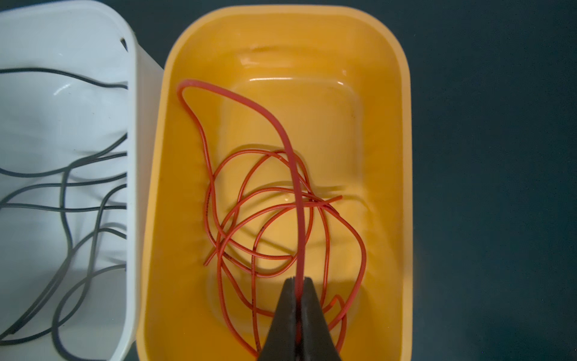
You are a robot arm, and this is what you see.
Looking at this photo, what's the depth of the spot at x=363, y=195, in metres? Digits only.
0.178
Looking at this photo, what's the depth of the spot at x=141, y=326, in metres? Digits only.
0.121
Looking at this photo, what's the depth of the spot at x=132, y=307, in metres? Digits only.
0.119
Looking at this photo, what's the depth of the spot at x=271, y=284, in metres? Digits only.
0.179
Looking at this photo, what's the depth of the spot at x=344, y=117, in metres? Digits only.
0.190
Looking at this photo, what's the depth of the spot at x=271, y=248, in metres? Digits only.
0.182
